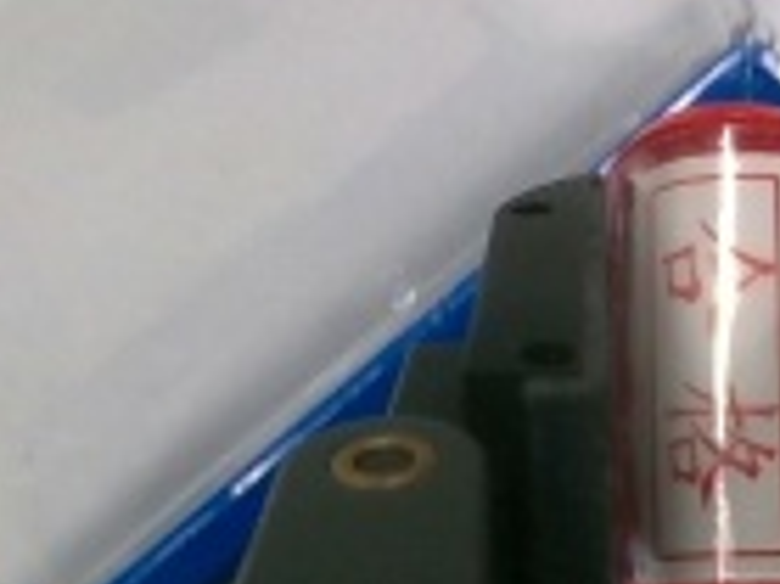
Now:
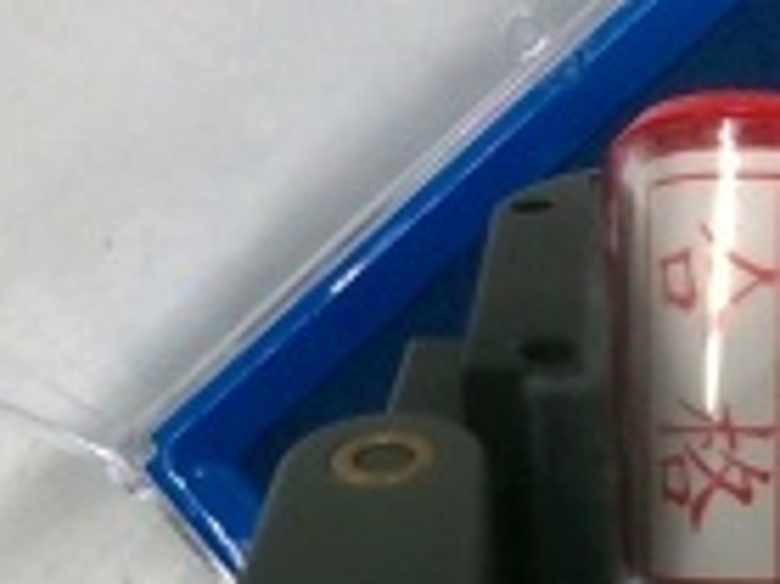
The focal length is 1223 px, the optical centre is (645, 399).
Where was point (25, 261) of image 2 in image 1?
out of view
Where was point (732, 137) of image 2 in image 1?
moved
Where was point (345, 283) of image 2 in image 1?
[246, 486]
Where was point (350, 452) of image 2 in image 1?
on the gripper
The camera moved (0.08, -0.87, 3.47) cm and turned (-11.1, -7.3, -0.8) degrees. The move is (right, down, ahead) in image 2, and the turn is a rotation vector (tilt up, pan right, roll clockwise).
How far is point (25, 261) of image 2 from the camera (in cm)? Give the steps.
In image 1: out of view, so can't triangulate
Estimated depth: about 15.9 cm
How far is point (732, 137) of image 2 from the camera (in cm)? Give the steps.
In image 1: it moved, so can't triangulate
Estimated depth: about 10.1 cm
